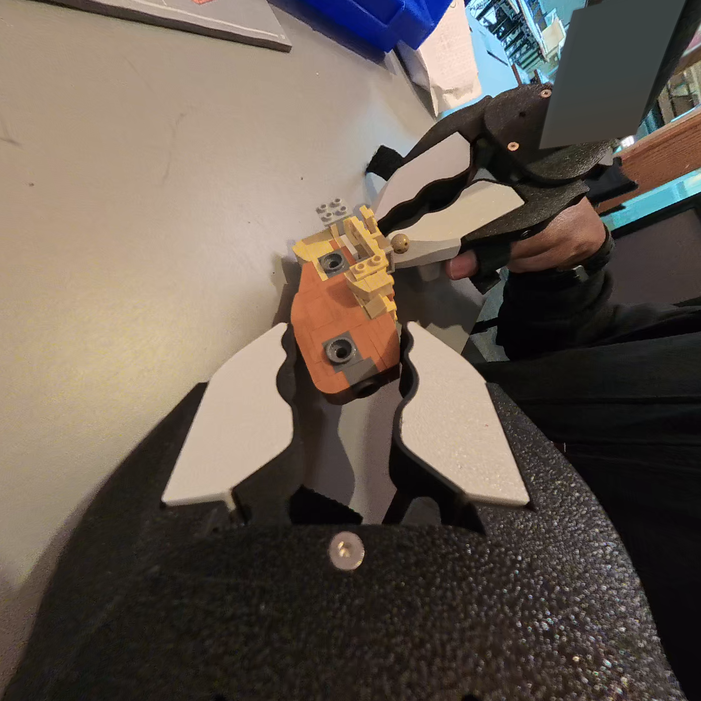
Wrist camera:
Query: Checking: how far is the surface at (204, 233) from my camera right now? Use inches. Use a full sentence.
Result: In this image, the depth of the surface at (204, 233) is roughly 5.4 in.
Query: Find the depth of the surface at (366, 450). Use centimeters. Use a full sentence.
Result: The depth of the surface at (366, 450) is 17.2 cm.
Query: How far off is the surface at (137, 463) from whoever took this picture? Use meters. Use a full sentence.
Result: The range from the camera to the surface at (137, 463) is 0.067 m.
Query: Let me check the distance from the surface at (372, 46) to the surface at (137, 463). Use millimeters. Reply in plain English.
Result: Straight-line distance, the surface at (372, 46) to the surface at (137, 463): 441 mm.
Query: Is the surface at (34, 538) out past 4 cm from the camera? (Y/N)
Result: Y.
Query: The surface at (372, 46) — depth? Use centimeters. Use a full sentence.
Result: The range from the camera to the surface at (372, 46) is 31.9 cm.
